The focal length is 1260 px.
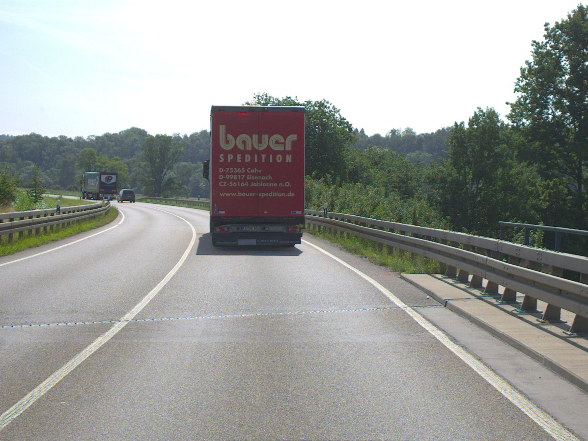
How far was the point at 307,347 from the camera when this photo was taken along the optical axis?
12.9 metres

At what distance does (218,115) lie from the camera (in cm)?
3336

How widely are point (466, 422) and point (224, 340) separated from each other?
17.2ft

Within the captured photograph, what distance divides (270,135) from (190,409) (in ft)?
80.8

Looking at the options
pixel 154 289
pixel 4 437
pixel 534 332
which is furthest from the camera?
pixel 154 289

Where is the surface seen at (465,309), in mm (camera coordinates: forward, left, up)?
(16633, -2270, -1165)

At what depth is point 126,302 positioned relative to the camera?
58.2 ft

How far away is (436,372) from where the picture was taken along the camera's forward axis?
10.9m

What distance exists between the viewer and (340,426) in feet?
27.7

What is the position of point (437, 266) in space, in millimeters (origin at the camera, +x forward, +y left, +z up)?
(24097, -2754, -878)

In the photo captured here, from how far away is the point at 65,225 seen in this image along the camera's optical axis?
46.7 m

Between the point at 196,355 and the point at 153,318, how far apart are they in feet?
11.7

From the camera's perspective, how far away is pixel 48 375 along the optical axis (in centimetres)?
1076

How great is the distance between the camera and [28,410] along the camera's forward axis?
8.97 meters

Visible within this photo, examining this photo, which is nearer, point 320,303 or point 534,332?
point 534,332

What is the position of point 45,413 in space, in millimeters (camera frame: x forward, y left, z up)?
(8858, 1746, -1347)

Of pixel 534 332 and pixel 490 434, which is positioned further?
pixel 534 332

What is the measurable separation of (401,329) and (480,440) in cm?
657

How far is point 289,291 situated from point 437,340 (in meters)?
6.47

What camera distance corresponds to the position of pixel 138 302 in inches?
699

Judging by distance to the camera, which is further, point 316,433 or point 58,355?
point 58,355

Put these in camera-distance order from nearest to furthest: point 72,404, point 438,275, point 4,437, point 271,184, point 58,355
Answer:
point 4,437 → point 72,404 → point 58,355 → point 438,275 → point 271,184

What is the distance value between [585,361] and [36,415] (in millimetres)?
5060
